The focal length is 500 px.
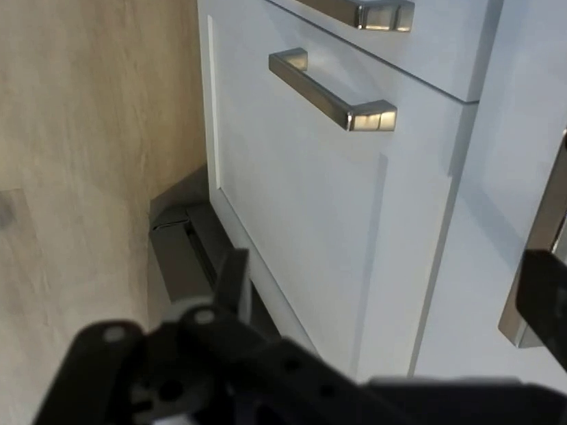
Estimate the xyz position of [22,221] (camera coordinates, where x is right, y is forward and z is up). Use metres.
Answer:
(-0.459, 0.888, -0.015)

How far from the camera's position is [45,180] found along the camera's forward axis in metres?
0.867

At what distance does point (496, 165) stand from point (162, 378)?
0.616 ft

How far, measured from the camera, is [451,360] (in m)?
0.302

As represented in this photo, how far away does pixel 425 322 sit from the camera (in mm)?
320

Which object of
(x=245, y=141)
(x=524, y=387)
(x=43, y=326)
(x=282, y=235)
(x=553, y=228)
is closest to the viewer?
(x=524, y=387)

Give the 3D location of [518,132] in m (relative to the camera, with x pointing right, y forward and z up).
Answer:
(0.103, 0.219, 0.035)

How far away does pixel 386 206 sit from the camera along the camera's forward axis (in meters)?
0.337

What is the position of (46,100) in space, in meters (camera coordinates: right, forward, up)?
(-0.375, 0.800, 0.177)

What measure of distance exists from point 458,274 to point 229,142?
0.480 metres

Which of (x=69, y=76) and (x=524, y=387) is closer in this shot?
(x=524, y=387)

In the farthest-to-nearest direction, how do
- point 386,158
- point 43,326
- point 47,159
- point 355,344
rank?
point 43,326
point 47,159
point 355,344
point 386,158

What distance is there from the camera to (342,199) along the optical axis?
402 mm

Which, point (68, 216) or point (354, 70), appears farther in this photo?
point (68, 216)

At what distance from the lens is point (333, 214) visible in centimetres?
42.2

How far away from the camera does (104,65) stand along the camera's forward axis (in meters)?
0.805

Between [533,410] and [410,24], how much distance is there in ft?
0.758

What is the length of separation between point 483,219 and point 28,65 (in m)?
0.742

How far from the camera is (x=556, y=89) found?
0.648 feet

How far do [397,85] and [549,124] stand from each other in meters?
0.110

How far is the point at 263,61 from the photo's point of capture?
0.509 m

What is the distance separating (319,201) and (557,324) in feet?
1.028

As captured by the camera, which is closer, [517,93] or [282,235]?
[517,93]
